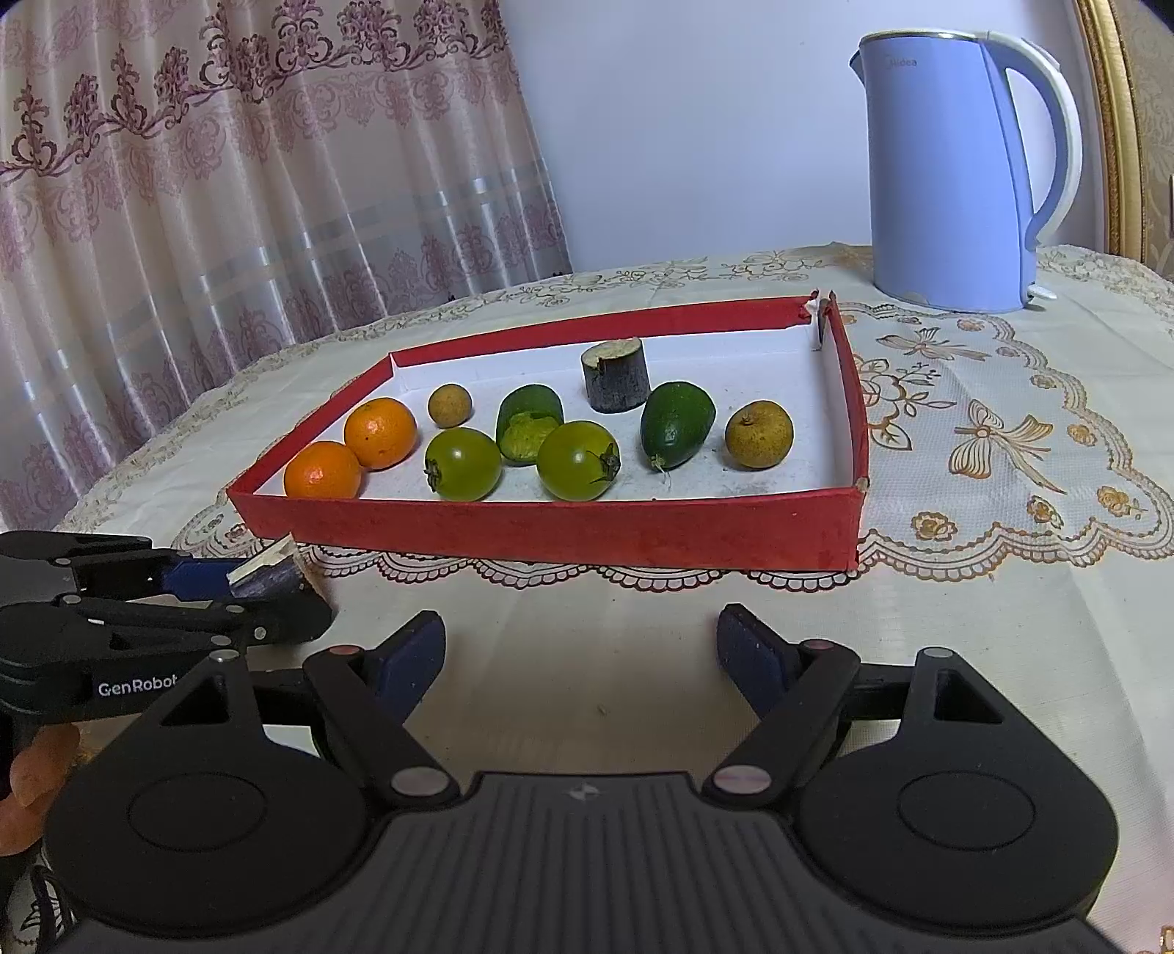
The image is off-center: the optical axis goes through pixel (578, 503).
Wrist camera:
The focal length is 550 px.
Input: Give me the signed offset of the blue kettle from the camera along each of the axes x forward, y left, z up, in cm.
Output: (30.2, -27.7, 19.6)
